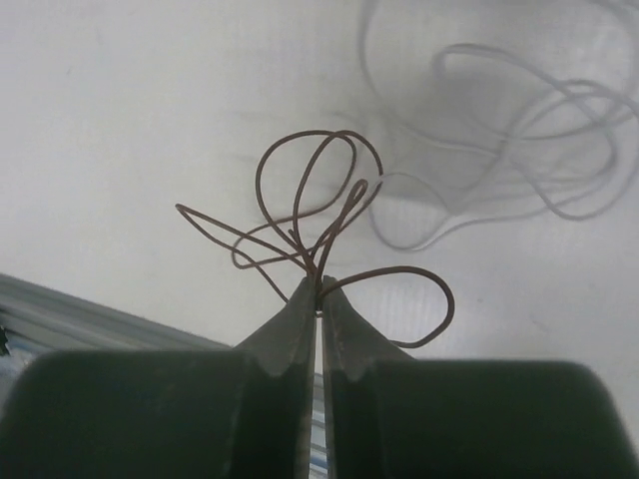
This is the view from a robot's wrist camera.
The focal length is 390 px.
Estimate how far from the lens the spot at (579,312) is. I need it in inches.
approximately 7.2 inches
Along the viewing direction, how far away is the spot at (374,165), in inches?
approximately 7.3 inches
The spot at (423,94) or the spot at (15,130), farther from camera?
the spot at (15,130)
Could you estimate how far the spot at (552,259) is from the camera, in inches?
approximately 6.9 inches
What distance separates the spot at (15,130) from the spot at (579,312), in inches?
approximately 13.9 inches
